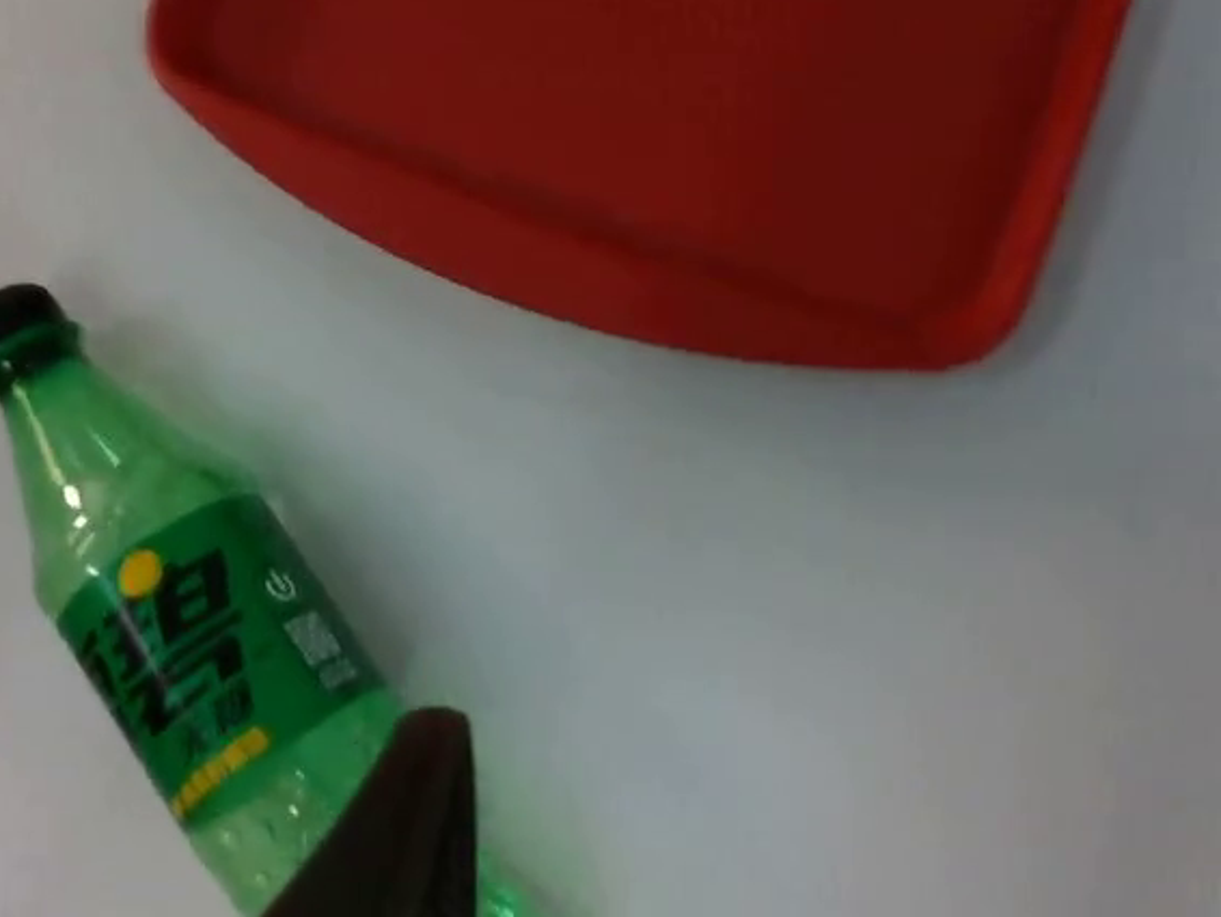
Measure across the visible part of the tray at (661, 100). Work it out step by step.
Real size ≈ 23.8 cm
Opposite edges: (203, 126), (1088, 126)
Size in the image = 1088 - 203 = 885 px
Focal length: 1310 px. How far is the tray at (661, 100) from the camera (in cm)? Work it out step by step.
Distance from the camera = focal length × real size / size in the image = 1310 × 23.8 / 885 = 35.2 cm
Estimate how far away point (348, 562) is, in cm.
36.7
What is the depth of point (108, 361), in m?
0.388
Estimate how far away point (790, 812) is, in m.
0.340
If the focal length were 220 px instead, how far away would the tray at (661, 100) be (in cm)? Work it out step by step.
Distance from the camera = focal length × real size / size in the image = 220 × 23.8 / 885 = 5.9 cm
